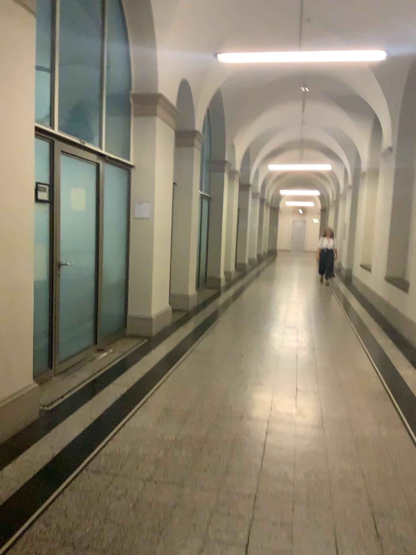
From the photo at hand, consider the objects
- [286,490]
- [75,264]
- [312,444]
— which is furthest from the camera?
[75,264]

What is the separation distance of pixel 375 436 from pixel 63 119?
12.7ft

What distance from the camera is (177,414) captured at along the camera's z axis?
3445mm

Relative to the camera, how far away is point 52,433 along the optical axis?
3055mm

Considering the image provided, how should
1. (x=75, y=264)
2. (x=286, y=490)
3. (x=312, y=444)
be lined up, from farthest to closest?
(x=75, y=264) → (x=312, y=444) → (x=286, y=490)

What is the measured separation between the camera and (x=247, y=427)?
3.27m

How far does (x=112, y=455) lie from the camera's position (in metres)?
2.80

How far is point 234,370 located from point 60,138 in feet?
8.86

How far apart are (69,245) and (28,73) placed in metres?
1.89

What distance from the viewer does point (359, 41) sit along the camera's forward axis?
405 centimetres

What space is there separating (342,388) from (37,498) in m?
2.75

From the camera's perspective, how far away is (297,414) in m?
3.52

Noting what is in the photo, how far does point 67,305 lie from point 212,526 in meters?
2.89

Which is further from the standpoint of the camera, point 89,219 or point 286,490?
point 89,219

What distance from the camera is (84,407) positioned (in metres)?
3.50

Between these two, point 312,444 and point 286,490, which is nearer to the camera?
point 286,490

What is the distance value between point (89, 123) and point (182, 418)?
130 inches

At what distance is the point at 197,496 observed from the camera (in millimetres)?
2424

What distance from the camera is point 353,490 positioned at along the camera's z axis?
253 cm

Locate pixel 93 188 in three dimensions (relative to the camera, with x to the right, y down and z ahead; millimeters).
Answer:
(-1228, -891, 4961)

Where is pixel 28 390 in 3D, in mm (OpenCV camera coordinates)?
(-1237, 821, 3184)

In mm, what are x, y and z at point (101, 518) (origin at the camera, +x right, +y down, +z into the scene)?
(-505, 1183, 2209)
